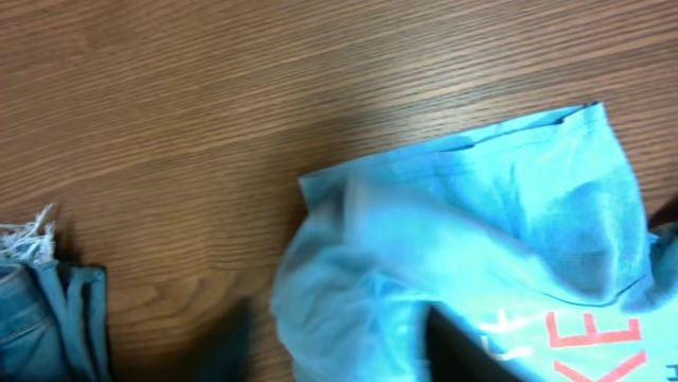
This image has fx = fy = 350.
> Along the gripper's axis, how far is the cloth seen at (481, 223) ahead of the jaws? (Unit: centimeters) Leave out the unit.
11.3
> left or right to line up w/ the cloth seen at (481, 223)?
right
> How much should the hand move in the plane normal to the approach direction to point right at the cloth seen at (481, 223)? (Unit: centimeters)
right: 8.9 / down: 4.0
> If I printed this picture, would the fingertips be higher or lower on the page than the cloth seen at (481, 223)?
lower
